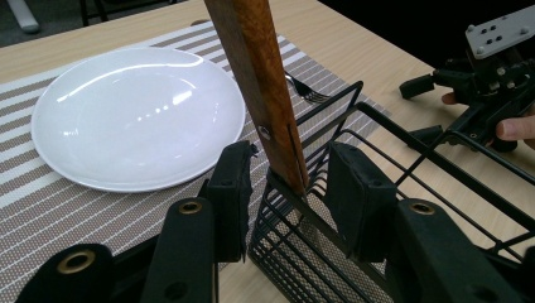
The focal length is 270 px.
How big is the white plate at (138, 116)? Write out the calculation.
Real size ≈ 19.6 cm
Edges: (32, 119), (244, 119)
Size in the image = 244 − 32 = 212 px
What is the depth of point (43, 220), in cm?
21.6
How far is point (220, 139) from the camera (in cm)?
27.8
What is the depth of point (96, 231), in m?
0.217
